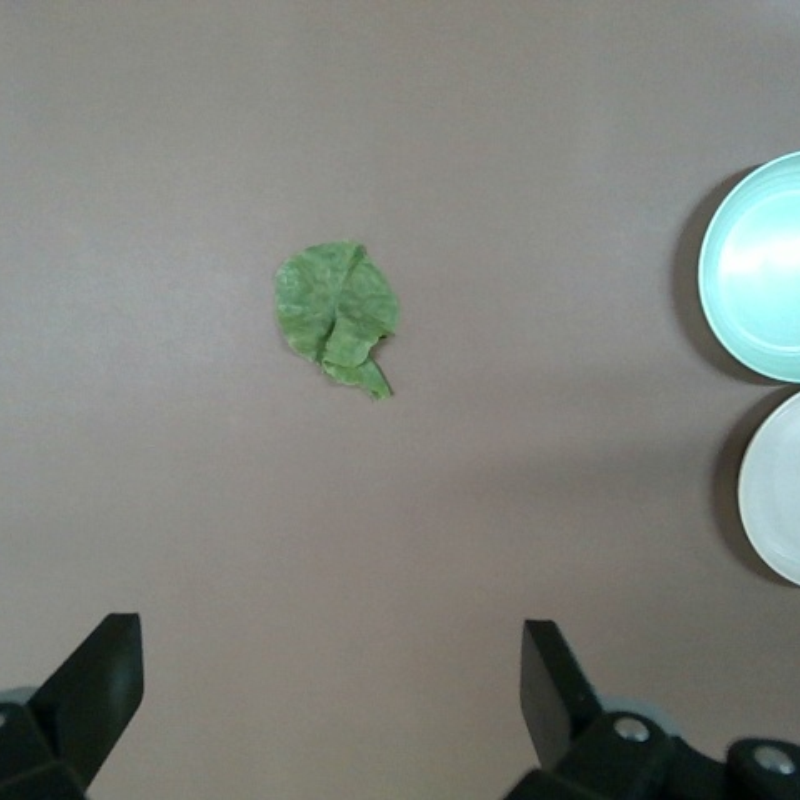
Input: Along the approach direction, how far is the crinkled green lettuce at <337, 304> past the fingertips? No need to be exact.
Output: about 0.43m
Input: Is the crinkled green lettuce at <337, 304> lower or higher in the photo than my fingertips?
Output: higher
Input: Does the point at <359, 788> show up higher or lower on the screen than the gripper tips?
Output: lower
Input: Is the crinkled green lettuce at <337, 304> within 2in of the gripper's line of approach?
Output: nope
